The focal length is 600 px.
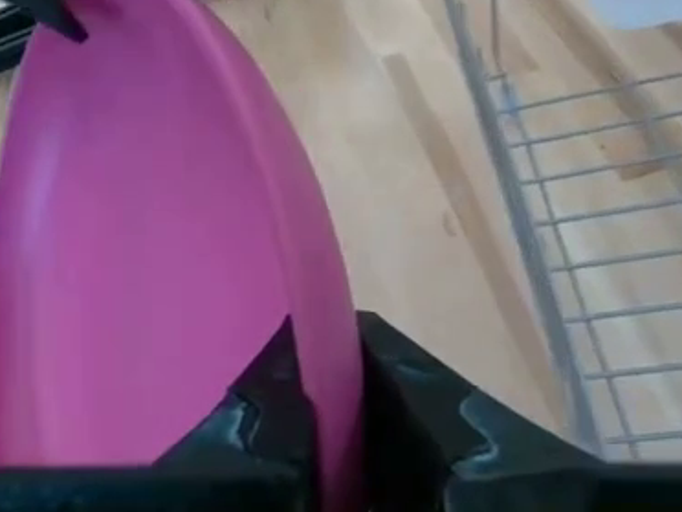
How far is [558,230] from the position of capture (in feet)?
1.07

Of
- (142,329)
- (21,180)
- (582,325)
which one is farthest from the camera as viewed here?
(582,325)

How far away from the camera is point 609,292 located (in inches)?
12.18

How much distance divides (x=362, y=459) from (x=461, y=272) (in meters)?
0.26

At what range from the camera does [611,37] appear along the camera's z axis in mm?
401

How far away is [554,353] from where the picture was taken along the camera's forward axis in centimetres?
29.7

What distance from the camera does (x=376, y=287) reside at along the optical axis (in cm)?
33.5

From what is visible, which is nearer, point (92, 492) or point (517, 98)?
point (92, 492)

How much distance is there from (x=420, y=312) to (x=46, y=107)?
0.21m

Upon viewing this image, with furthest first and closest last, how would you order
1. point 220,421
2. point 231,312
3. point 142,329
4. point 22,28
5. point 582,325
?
point 22,28
point 582,325
point 142,329
point 231,312
point 220,421

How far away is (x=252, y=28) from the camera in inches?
19.20

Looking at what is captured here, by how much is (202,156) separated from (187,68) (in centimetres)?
2.1

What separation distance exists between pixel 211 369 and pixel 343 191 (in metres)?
0.25

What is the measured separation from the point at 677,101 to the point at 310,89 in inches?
8.94

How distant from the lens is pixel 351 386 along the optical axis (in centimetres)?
7.9

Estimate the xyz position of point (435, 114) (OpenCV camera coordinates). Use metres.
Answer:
(0.060, -0.092, 0.395)

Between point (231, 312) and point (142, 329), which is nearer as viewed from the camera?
point (231, 312)

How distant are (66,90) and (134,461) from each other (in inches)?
4.47

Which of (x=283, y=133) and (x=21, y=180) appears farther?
(x=21, y=180)

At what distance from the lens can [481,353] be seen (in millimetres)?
304

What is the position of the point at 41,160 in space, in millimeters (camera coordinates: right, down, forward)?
(-104, -33, 193)

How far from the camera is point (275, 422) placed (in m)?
0.07

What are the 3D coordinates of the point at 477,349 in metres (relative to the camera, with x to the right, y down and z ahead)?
(0.066, 0.046, 0.306)
